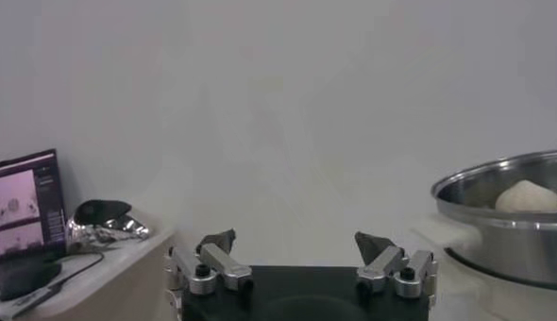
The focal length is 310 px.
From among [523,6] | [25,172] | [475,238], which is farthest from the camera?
[25,172]

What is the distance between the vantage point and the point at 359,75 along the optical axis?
2.290ft

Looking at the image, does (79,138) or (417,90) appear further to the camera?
(79,138)

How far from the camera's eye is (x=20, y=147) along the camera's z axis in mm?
806

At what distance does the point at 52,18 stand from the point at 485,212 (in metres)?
0.990

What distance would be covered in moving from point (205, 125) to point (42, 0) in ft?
1.693

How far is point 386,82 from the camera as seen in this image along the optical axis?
69.1 centimetres

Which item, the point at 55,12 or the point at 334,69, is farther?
the point at 55,12

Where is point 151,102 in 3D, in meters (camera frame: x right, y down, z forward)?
(-0.308, -0.141, 0.760)

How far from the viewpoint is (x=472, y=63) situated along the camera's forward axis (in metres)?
0.664

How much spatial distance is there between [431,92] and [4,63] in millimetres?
1045

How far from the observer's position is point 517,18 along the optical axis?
2.131 ft

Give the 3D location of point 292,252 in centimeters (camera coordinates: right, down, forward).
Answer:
(3.3, 21.9, 74.1)

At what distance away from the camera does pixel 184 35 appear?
744 millimetres

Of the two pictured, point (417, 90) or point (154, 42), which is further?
point (154, 42)

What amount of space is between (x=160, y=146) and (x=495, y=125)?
762mm

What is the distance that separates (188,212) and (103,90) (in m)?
0.369

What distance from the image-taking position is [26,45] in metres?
0.791

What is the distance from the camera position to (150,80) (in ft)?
2.488

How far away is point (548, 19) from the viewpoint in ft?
2.095

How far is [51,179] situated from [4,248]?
0.687 feet

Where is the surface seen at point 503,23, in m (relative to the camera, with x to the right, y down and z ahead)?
(0.480, -0.292, 0.654)

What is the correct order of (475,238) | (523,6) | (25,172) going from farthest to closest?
(25,172)
(523,6)
(475,238)
